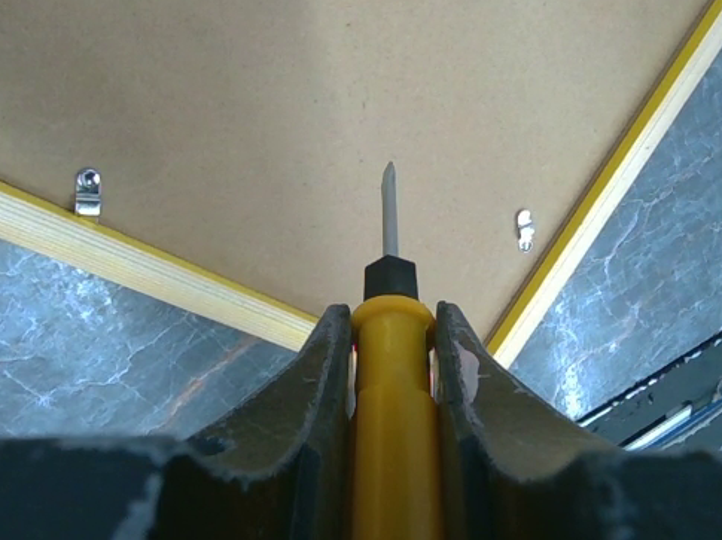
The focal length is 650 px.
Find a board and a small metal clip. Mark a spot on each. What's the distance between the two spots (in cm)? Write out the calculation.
Board: at (224, 39), depth ≈ 23.1 cm
Small metal clip: at (88, 177), depth ≈ 22.7 cm
Gap in the image plane ≈ 6.9 cm
Depth gap = 23.1 - 22.7 = 0.4 cm
Distance = sqrt(gap in the image plane^2 + depth gap^2) = sqrt(6.9^2 + 0.4^2) = 6.9 cm
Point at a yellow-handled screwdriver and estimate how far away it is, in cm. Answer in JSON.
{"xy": [399, 534], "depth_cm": 8.7}
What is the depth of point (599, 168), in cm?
33.4
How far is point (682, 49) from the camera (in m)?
0.33
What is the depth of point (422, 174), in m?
0.28
